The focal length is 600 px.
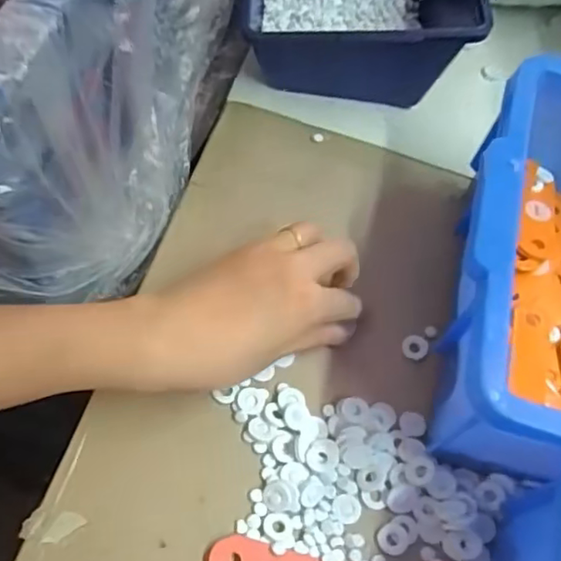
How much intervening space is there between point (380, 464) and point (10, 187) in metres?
0.23

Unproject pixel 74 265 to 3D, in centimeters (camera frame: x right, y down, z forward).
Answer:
(-12.1, -0.5, 34.2)

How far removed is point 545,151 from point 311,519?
0.30 meters

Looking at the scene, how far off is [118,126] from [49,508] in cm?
21.7

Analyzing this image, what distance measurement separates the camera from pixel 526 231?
395mm

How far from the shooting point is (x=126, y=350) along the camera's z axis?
0.29 meters

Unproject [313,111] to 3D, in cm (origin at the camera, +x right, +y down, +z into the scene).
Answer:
(2.2, -12.1, 48.1)

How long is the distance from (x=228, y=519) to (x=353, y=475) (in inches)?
2.92

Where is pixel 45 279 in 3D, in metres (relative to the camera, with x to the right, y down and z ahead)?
(-0.134, 0.003, 0.332)

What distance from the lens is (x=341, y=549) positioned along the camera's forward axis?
0.985 feet

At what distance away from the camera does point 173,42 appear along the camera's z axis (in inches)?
16.18

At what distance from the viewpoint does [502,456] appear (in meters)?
0.30

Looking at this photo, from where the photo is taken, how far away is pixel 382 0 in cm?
52.8

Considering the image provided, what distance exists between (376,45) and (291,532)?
320 millimetres

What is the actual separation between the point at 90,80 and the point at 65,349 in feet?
0.46

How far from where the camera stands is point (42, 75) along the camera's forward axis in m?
0.25

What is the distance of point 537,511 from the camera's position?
11.17 inches

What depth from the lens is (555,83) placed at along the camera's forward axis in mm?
396
